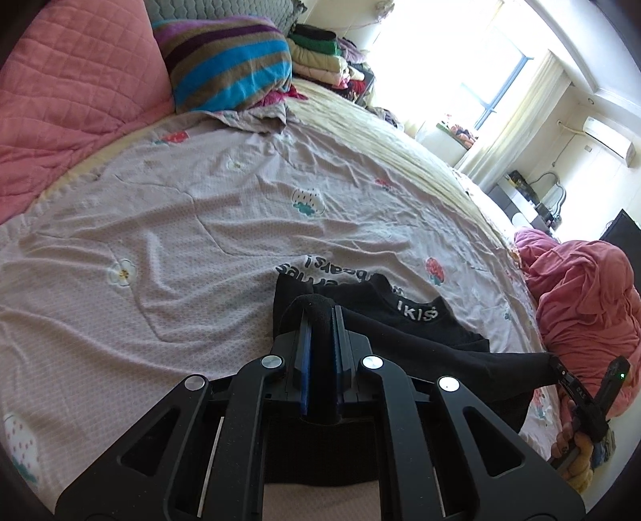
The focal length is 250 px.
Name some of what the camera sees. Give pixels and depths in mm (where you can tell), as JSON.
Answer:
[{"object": "striped pillow", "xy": [228, 60], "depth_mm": 426}, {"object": "bed", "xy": [168, 224], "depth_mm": 253}, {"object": "pink quilted pillow", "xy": [76, 88]}, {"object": "black garment", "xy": [405, 332]}]

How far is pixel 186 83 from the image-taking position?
395 mm

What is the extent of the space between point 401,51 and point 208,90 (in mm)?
2555

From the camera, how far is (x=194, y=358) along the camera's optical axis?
179 mm

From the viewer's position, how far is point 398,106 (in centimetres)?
228.5

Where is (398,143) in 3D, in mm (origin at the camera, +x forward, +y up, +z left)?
(1142, 580, -403)

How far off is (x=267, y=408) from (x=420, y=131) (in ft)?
9.637

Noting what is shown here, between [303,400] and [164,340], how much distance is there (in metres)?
0.176

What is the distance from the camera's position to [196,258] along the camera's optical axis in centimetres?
24.8

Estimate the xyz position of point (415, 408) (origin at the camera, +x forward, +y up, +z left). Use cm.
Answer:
(5.3, -4.1, -2.5)

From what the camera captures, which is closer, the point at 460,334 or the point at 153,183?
the point at 153,183

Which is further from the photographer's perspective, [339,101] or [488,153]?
[488,153]

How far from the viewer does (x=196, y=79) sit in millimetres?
399

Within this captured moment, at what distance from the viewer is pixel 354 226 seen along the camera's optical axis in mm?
417

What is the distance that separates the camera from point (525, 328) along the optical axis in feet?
1.693

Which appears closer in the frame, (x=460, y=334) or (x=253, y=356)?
(x=253, y=356)

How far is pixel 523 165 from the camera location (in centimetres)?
228.0

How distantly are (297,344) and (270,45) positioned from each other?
83.7 cm
